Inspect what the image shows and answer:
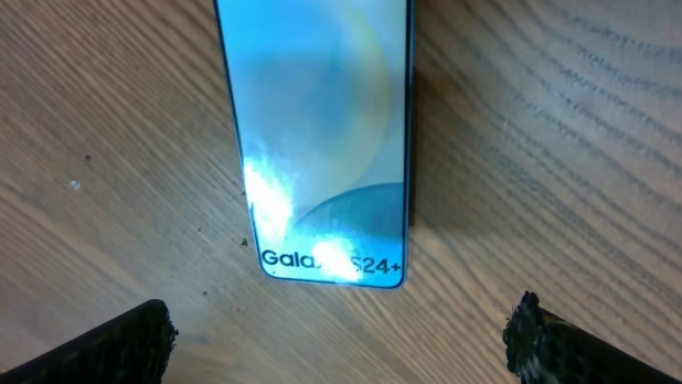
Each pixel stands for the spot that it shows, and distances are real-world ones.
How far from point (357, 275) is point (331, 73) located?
0.094 m

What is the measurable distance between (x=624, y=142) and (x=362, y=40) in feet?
0.355

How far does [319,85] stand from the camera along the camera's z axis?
0.141m

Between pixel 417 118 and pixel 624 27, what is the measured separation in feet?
0.250

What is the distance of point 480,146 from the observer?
0.482 feet

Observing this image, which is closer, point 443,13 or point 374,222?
point 443,13

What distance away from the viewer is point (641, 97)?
0.129 m

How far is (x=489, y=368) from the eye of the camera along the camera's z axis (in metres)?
0.195

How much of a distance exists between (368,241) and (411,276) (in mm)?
34

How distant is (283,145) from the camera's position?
0.508 feet

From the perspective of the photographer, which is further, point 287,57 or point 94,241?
point 94,241

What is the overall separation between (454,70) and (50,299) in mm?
296

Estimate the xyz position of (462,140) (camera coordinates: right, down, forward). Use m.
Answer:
(0.051, -0.021, 0.148)

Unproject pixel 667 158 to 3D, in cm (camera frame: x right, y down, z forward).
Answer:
(12.6, -1.3, 13.5)

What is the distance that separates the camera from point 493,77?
13.6 cm

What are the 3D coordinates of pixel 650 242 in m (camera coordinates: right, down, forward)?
(0.132, 0.021, 0.149)

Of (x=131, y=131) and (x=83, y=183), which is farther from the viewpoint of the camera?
(x=83, y=183)

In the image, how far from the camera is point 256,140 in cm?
15.7

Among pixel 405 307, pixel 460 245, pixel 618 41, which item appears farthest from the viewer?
pixel 405 307

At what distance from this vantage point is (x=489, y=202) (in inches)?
6.16

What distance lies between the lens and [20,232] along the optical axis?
22.6 centimetres

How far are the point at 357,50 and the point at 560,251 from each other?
0.410ft

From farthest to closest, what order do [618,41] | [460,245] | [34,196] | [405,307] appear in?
[34,196], [405,307], [460,245], [618,41]
